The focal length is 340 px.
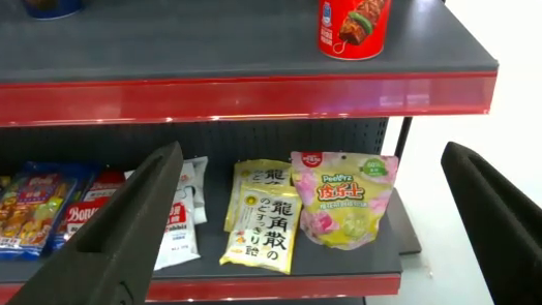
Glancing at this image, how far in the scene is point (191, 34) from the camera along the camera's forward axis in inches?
15.06

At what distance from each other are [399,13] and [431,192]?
3.756 ft

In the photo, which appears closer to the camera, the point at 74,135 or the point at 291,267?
the point at 291,267

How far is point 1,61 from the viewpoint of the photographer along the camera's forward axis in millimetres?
357

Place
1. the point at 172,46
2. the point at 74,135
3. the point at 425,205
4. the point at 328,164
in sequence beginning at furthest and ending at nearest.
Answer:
the point at 425,205, the point at 74,135, the point at 328,164, the point at 172,46

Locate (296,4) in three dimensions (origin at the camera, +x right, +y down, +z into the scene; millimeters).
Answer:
(33, -188, 441)

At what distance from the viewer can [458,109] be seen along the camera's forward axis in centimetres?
31.9

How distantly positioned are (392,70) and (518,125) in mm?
1853

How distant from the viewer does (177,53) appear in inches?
13.68

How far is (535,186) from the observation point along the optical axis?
1.480m

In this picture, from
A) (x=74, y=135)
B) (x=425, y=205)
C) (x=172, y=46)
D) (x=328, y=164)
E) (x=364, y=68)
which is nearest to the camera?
(x=364, y=68)

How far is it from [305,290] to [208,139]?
0.389 meters

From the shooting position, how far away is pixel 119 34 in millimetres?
397

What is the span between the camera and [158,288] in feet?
2.078

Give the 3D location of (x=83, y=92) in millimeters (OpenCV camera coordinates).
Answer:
(-170, -54, 318)

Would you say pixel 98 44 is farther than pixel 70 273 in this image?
Yes

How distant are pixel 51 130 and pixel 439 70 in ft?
2.589

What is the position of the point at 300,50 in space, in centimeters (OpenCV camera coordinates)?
(3.0, -10.0, 33.8)

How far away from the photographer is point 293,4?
17.38 inches

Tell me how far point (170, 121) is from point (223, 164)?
19.90 inches

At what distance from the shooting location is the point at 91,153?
2.688 feet

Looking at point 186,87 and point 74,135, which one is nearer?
point 186,87

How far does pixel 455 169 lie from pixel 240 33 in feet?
1.017
